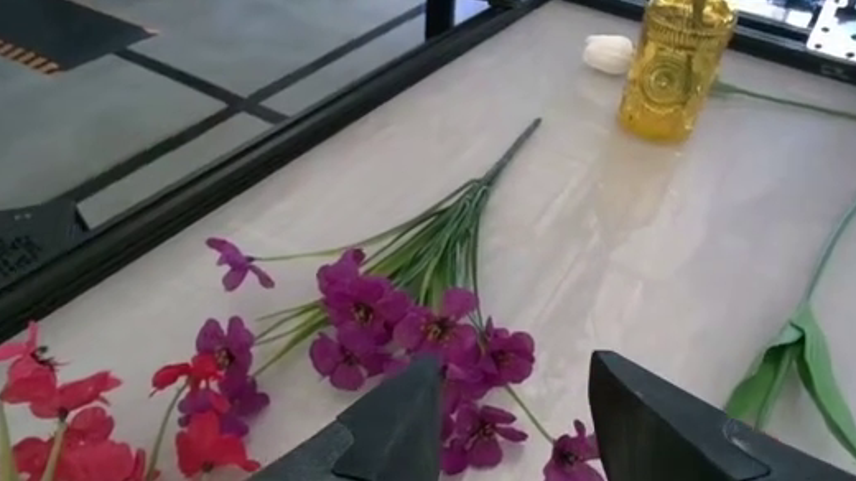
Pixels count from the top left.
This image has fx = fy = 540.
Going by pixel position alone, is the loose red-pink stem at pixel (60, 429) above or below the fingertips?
below
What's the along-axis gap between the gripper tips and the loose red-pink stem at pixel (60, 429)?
around 68 mm
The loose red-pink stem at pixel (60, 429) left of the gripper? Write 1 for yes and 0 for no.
1
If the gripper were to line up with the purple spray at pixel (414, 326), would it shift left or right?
left
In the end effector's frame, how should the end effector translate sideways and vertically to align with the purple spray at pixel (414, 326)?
left 33 mm / down 36 mm
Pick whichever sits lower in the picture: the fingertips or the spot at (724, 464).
the spot at (724, 464)
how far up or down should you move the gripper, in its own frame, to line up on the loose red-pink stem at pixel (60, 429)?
down 61 mm
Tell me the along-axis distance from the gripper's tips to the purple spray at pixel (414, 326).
around 105 mm
